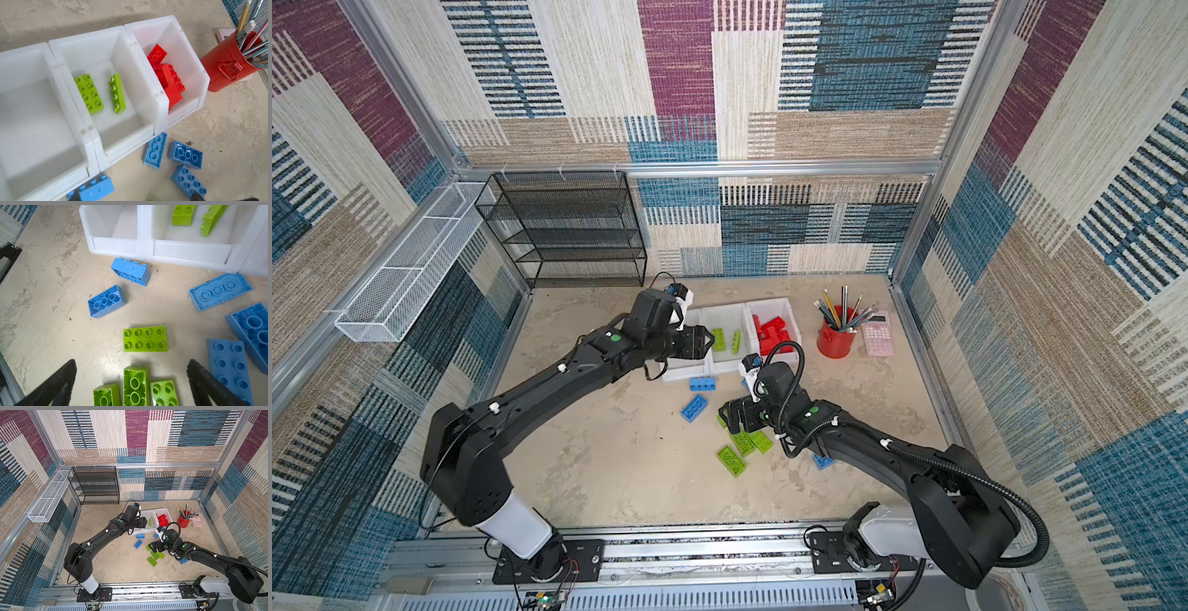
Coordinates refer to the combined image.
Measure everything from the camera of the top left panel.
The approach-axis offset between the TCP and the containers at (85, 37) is 198mm.
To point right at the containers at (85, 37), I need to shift 71mm to the left and 63mm up.
